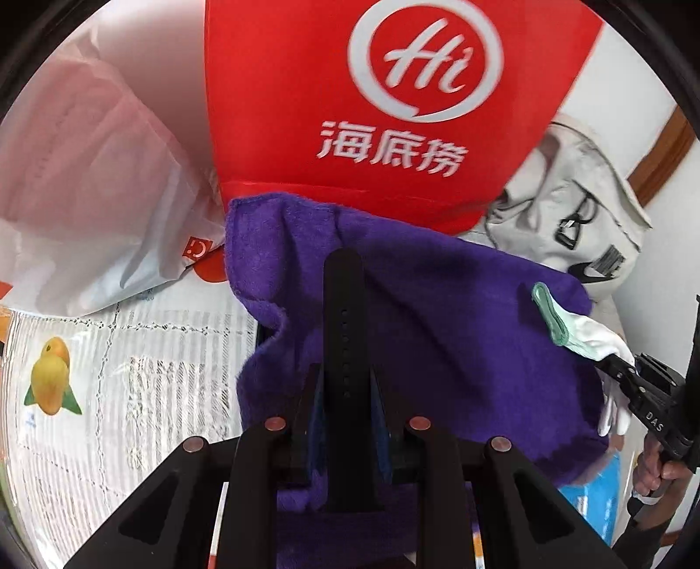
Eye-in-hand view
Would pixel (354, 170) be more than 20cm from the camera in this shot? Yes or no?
no

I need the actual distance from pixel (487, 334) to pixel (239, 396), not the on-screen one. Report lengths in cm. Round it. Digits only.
19

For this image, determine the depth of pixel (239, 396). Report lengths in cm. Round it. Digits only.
11

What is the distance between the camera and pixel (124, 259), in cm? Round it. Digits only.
12

